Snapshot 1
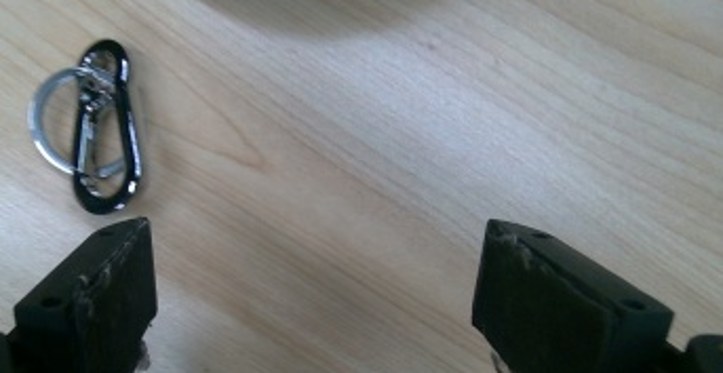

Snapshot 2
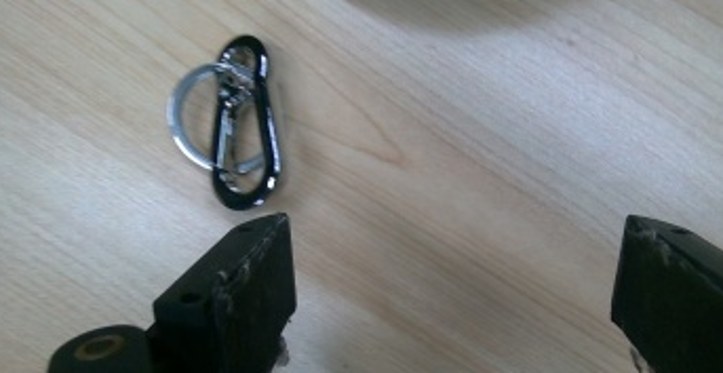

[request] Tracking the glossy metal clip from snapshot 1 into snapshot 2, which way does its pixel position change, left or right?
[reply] right
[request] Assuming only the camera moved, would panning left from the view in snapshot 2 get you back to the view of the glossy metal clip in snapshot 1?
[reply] no
